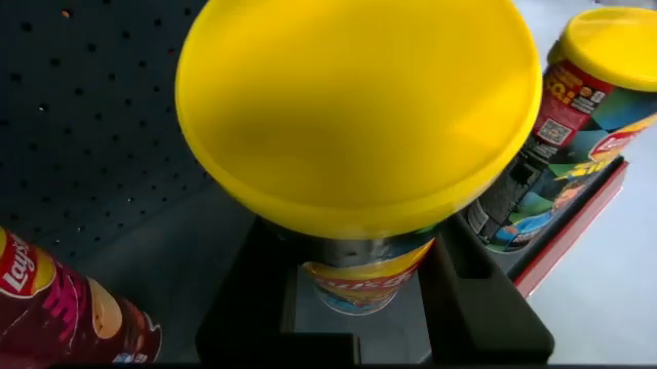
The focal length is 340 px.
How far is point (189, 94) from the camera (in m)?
0.07
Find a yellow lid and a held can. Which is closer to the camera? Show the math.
Yellow lid: at (358, 103), depth ≈ 6.1 cm
Held can: at (589, 92), depth ≈ 19.3 cm
Comparison: 6.1 < 19.3
Answer: yellow lid
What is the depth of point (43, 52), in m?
0.24
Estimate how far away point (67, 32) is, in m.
0.24
